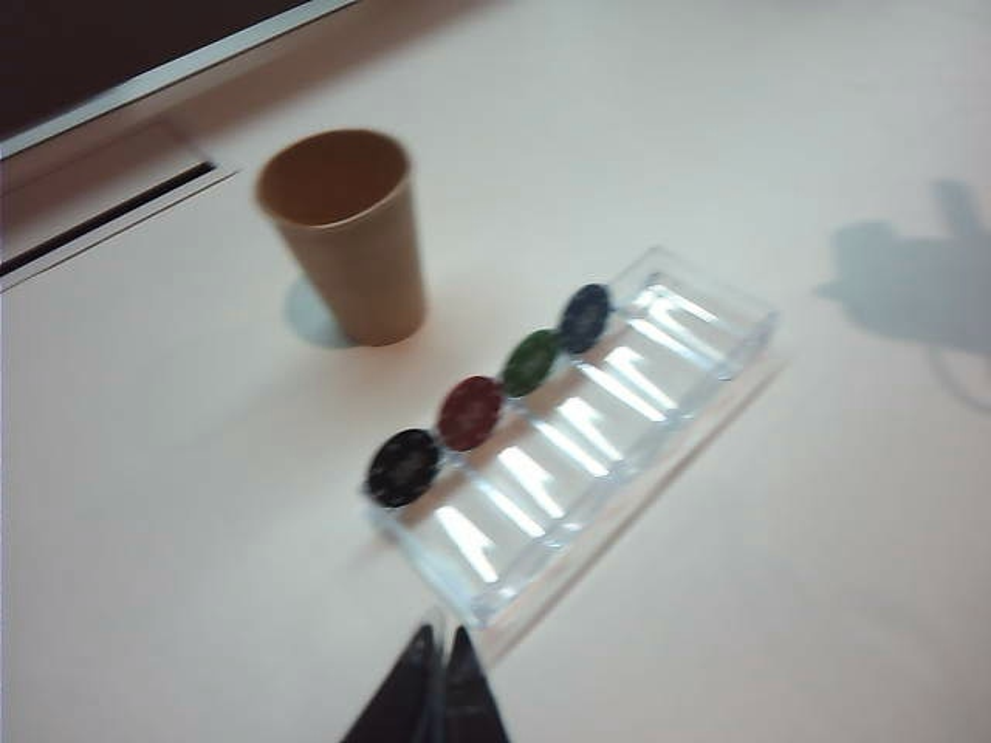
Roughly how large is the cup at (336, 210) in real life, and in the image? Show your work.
True size ≈ 11.0 cm
Edge pixels: (328, 132), (352, 346)
Size in the image = sqrt((352 - 328)^2 + (346 - 132)^2) = 215 px
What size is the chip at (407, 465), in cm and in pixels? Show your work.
True size ≈ 3.7 cm
Edge pixels: (371, 501), (434, 439)
Size in the image = sqrt((434 - 371)^2 + (501 - 439)^2) = 88 px
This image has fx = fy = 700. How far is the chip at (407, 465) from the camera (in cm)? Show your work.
Depth = focal length * true size / size in the image = 700 * 3.7 / 88 = 29.4 cm
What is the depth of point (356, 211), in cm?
37.6
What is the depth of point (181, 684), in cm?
27.7
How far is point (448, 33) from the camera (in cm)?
59.8
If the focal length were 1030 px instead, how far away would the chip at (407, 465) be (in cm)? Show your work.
Depth = focal length * true size / size in the image = 1030 * 3.7 / 88 = 43.3 cm
